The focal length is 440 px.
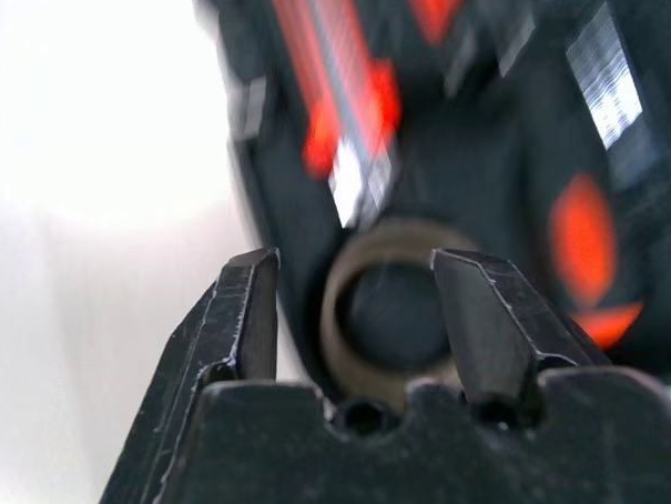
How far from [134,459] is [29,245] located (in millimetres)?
129

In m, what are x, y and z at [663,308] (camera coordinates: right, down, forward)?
(0.092, 0.016, 0.125)

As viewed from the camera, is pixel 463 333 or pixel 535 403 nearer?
pixel 535 403

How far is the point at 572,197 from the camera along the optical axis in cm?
13.5

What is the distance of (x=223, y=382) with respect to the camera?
6.1 cm

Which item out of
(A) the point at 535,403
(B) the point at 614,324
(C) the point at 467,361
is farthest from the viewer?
(B) the point at 614,324

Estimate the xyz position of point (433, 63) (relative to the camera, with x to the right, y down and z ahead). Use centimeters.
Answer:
(3.2, -6.1, 14.3)

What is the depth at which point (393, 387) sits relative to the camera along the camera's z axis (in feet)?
0.427

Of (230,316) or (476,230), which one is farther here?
(476,230)

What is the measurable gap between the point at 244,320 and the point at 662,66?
14.6 cm

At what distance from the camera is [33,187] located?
15.8cm

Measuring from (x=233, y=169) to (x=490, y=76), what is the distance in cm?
9.2

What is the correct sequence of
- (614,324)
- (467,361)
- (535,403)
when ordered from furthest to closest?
1. (614,324)
2. (467,361)
3. (535,403)

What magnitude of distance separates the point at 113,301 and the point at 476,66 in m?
0.145

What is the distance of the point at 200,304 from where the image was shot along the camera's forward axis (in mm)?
74

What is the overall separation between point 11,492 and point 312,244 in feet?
0.415

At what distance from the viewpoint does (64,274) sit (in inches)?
5.97

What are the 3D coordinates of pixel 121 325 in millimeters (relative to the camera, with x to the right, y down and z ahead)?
(-72, 25, 148)

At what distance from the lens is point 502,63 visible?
0.145 m

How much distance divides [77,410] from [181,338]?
0.349 ft

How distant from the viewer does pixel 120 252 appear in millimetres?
152

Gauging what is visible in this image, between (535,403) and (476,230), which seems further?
(476,230)

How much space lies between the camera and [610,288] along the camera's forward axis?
128 mm
